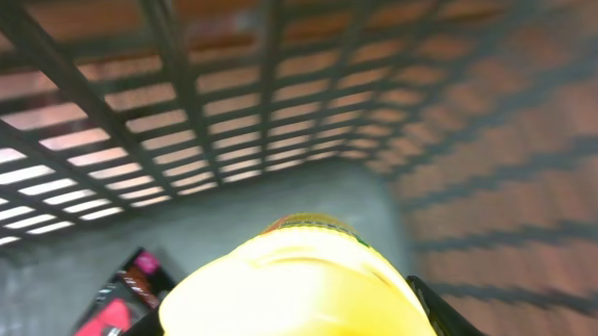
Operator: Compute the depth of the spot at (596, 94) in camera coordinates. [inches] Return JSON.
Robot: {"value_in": 5.1}
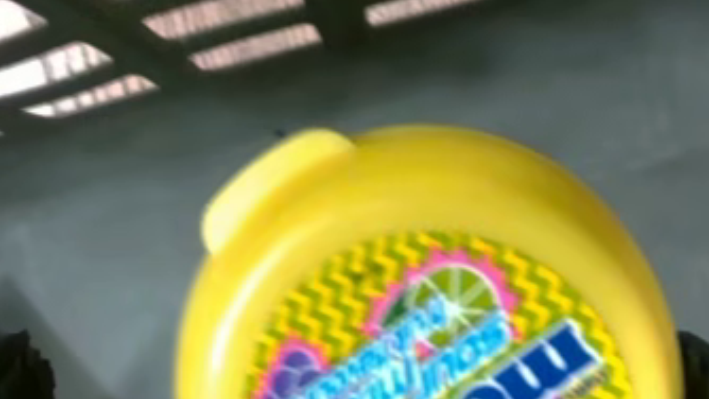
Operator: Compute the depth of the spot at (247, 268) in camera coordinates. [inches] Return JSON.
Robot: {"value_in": 2.9}
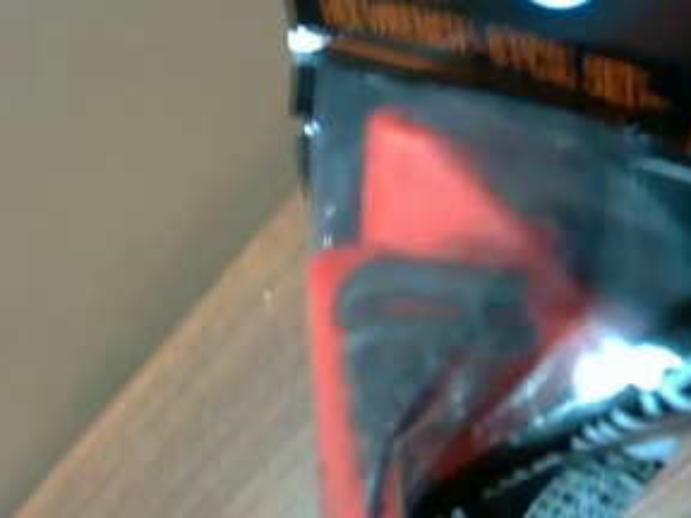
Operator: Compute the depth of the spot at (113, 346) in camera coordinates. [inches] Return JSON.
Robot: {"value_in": 17.5}
